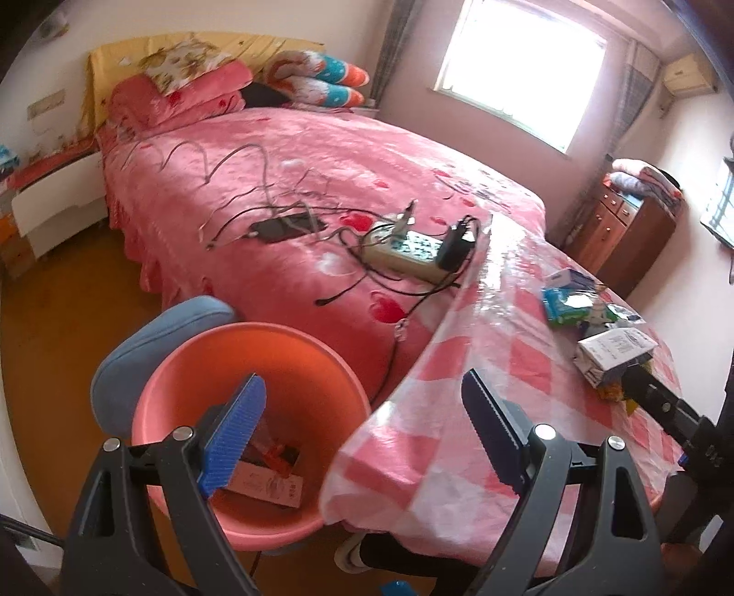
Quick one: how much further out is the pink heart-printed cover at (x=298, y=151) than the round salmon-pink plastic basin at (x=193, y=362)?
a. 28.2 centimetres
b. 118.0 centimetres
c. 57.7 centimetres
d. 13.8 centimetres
c

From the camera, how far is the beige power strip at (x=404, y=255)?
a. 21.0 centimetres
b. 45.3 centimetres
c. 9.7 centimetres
b

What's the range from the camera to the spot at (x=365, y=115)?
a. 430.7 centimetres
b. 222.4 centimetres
b

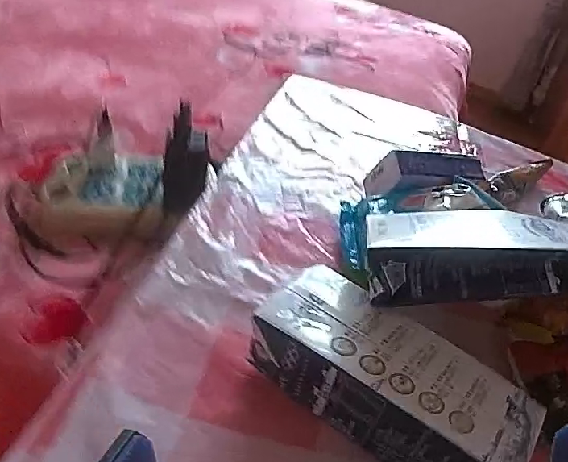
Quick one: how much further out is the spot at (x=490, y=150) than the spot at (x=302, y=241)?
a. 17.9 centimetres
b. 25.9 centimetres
a

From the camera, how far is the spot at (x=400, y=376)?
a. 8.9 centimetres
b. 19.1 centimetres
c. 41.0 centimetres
b

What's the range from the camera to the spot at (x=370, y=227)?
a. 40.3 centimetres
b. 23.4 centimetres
b

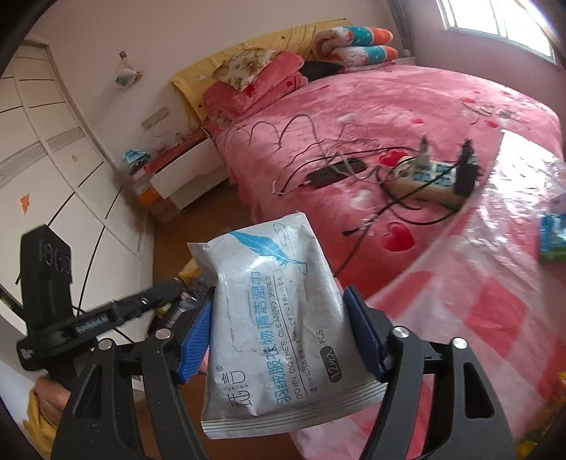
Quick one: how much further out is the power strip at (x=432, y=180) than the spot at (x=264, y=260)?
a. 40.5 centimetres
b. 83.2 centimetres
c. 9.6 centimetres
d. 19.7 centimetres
d

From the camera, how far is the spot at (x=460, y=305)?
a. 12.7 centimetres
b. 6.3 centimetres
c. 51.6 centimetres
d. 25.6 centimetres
a

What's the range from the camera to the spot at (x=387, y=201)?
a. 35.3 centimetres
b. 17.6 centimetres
a

